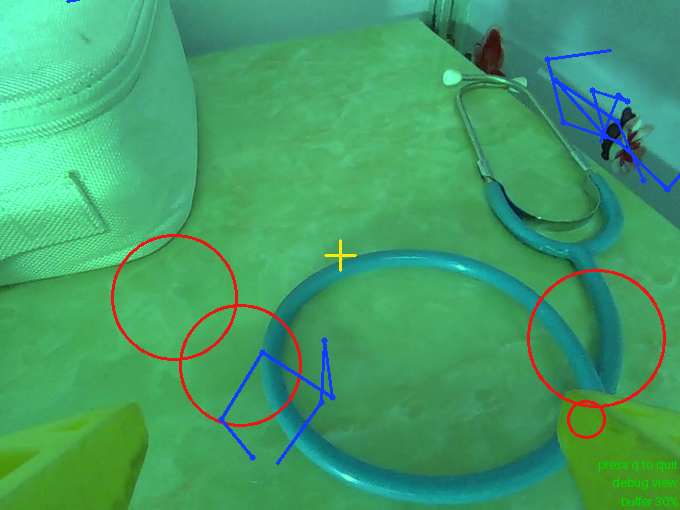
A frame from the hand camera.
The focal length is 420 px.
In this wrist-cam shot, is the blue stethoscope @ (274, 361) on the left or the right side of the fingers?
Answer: Left
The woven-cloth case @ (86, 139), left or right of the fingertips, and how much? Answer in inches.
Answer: Left 4.1 inches
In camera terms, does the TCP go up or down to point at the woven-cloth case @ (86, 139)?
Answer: Up
